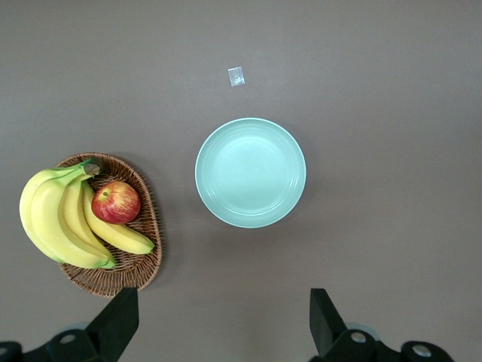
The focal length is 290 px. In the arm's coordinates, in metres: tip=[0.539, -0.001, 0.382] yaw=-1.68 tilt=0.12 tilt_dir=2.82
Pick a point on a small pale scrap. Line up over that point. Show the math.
Small pale scrap: pixel (236, 77)
Where the gripper would land: (242, 175)
Error right in the image: about -0.007 m
Error up in the image: about 0.173 m
Image right, in the arm's axes = (cos(yaw), sin(yaw)) = (cos(-1.68), sin(-1.68)) = (-0.109, -0.994)
Image up, in the arm's axes = (-sin(yaw), cos(yaw)) = (0.994, -0.109)
Move = error right * image right + error up * image up = -0.007 * (-0.109, -0.994) + 0.173 * (0.994, -0.109) = (0.173, -0.012) m
Goal = tip + move = (0.539, -0.001) + (0.173, -0.012) = (0.712, -0.013) m
Length of the move = sqrt(0.173^2 + (-0.012)^2) = 0.173 m
Lined up to begin with (within 0.02 m)? 0.173 >= 0.02, so no
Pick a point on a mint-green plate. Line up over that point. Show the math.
Mint-green plate: pixel (250, 173)
Where the gripper would land: (242, 175)
Error right in the image: about 0.014 m
Error up in the image: about 0.005 m
Image right, in the arm's axes = (cos(yaw), sin(yaw)) = (cos(-1.68), sin(-1.68)) = (-0.109, -0.994)
Image up, in the arm's axes = (-sin(yaw), cos(yaw)) = (0.994, -0.109)
Move = error right * image right + error up * image up = 0.014 * (-0.109, -0.994) + 0.005 * (0.994, -0.109) = (0.003, -0.014) m
Goal = tip + move = (0.539, -0.001) + (0.003, -0.014) = (0.542, -0.015) m
Length of the move = sqrt(0.003^2 + (-0.014)^2) = 0.014 m
Lined up to begin with (within 0.02 m)? 0.014 < 0.02, so yes
